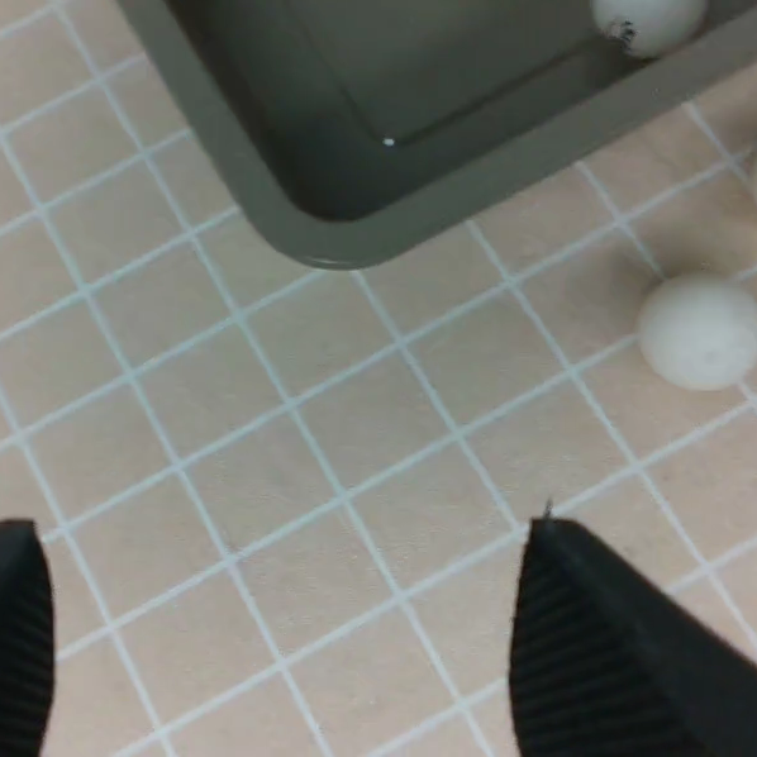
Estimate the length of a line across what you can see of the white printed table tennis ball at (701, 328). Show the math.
Physical span ≈ 3.9 cm
Opposite edges: (701, 274), (701, 390)
Span in the image = 390 - 274 = 116 px
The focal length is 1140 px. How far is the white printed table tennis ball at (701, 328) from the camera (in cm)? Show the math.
Depth = focal length × physical span / span in the image = 1140 × 3.9 / 116 = 38.3 cm
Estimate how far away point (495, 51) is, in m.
0.45
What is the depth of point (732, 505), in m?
0.39
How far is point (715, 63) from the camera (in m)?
0.34
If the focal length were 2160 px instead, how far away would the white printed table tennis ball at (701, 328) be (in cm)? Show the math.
Depth = focal length × physical span / span in the image = 2160 × 3.9 / 116 = 72.6 cm
